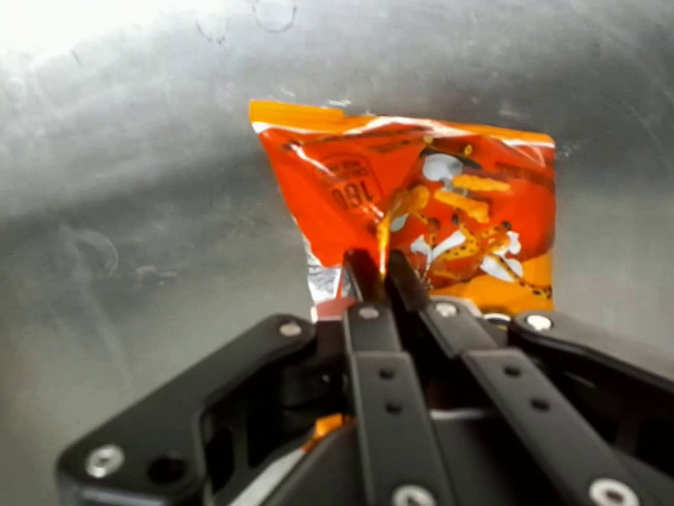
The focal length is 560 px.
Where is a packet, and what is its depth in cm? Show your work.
Location: (423, 188)
Edge pixels: (287, 201), (553, 218)
Size in pixels = sqrt((553 - 287)^2 + (218 - 201)^2) = 267 px
True size ≈ 8.2 cm
Distance = focal length * true size / size in pixels = 560 * 8.2 / 267 = 17.2 cm
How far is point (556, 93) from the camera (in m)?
0.211
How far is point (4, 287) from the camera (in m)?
0.227
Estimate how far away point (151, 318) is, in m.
0.249
